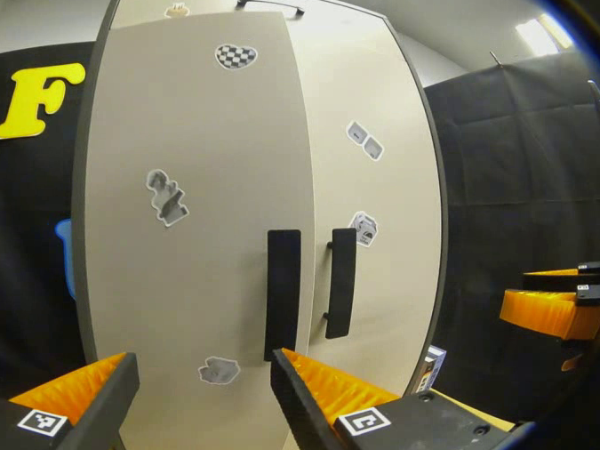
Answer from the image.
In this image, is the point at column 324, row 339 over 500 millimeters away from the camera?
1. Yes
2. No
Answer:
2.
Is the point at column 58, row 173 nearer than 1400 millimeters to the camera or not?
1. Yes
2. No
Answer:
1.
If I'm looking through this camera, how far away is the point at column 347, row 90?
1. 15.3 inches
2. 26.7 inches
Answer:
1.
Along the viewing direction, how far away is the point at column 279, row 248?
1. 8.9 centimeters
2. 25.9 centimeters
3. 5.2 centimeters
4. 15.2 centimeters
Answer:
2.
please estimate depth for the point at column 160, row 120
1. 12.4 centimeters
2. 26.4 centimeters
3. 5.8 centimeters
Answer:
2.
